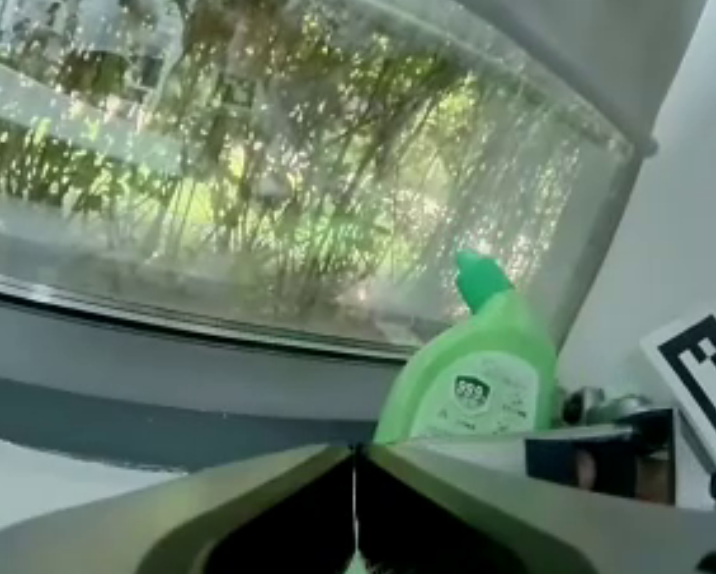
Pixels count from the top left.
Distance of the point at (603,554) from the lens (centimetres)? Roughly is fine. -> 5 centimetres.
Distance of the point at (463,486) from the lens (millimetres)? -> 78 millimetres.
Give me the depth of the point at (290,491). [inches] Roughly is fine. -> 3 inches.
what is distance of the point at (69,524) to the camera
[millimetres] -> 57 millimetres.
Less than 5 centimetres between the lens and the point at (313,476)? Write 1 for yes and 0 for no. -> 0
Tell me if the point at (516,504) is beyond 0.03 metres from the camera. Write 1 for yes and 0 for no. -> 1
